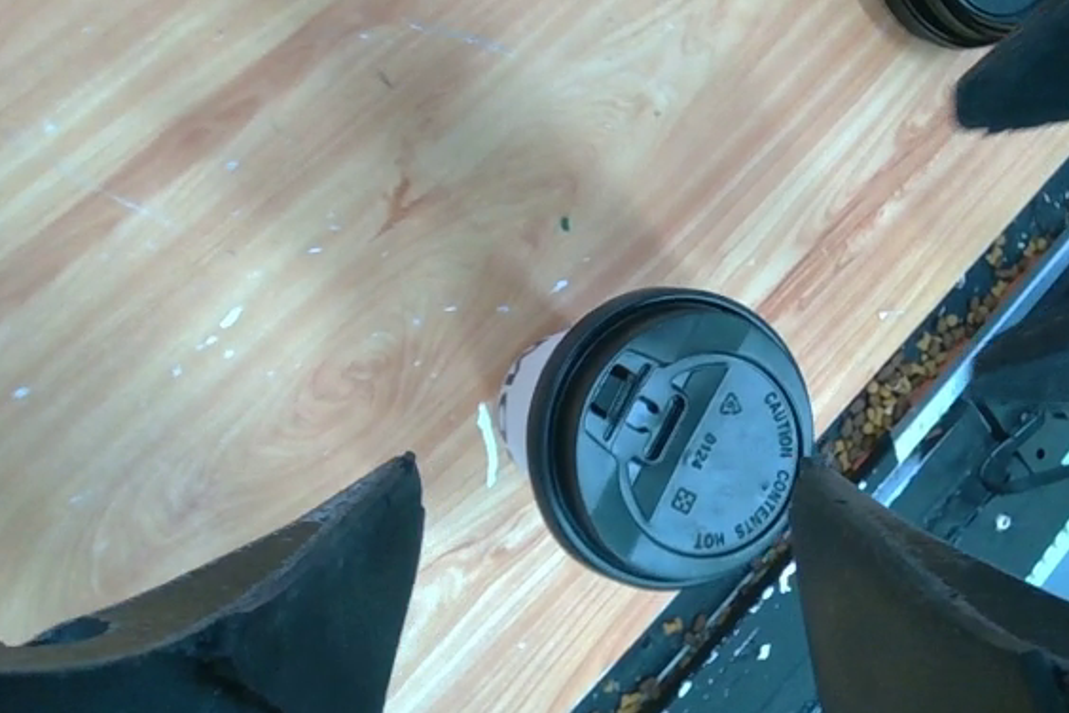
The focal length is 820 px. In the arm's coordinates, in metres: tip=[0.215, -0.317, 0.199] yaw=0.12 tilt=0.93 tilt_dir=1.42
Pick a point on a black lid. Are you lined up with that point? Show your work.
Black lid: pixel (668, 427)
Going straight down, the gripper lands at: (445, 418)
Error right in the picture ~ 0.044 m
Error up in the picture ~ 0.004 m
Picture right, in the arm's axes = (cos(yaw), sin(yaw)) = (cos(0.12), sin(0.12)) = (0.993, 0.120)
Picture up, in the arm's axes = (-sin(yaw), cos(yaw)) = (-0.120, 0.993)
Move = error right * picture right + error up * picture up = 0.044 * (0.993, 0.120) + 0.004 * (-0.120, 0.993) = (0.043, 0.009) m
Goal = tip + move = (0.215, -0.317) + (0.043, 0.009) = (0.258, -0.308) m
Distance to move = sqrt(0.043**2 + 0.009**2) = 0.044 m
Lined up (within 0.02 m)? 0.044 >= 0.02, so no
